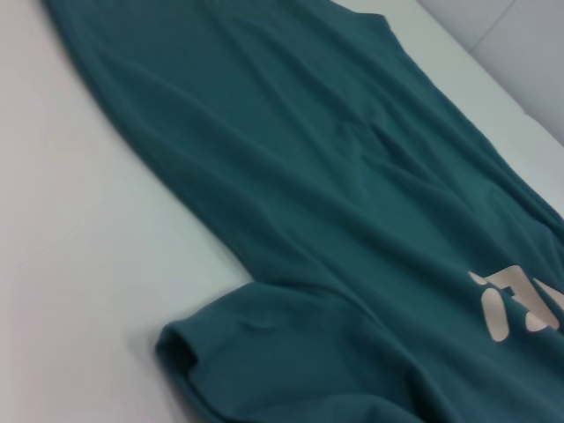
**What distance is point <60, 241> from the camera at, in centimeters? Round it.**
22 centimeters.

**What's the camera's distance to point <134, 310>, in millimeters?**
About 211 millimeters from the camera.

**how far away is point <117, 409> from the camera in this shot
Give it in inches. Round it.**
7 inches from the camera.

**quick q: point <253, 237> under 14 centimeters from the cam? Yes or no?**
no

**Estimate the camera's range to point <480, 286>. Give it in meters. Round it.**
Its depth is about 0.35 meters.

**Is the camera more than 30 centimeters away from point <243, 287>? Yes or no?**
no

